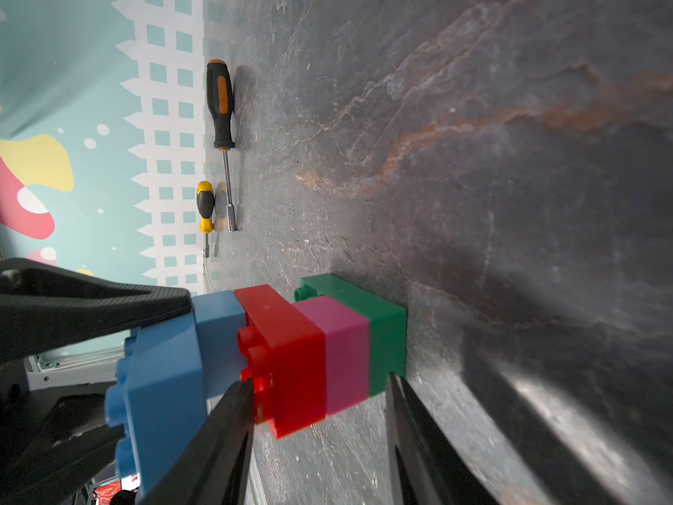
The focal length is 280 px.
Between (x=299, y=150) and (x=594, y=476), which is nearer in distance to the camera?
(x=594, y=476)

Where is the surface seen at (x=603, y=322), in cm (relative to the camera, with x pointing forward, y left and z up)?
(6.9, -5.9, -1.5)

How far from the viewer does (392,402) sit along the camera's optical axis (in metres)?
0.09

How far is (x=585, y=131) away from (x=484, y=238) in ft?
0.11

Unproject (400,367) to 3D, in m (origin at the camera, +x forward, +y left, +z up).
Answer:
(0.122, -0.026, -0.045)

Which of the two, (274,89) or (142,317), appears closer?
(142,317)

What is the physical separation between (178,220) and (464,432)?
75.2 cm

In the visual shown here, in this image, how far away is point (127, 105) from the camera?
0.53 metres

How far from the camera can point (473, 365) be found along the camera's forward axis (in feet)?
0.32

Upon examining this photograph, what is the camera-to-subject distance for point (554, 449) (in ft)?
0.26

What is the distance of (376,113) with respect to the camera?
0.12m

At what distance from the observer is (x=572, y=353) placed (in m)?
0.07

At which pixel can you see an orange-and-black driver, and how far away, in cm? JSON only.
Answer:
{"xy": [221, 104], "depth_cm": 32.8}

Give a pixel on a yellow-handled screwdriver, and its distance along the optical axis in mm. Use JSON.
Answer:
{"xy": [205, 205], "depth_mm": 513}

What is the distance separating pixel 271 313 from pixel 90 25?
2.171ft

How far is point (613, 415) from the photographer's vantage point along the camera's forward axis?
6.9 cm

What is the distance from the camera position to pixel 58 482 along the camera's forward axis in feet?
0.29

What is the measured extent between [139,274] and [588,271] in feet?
2.81

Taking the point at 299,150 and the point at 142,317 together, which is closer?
the point at 142,317
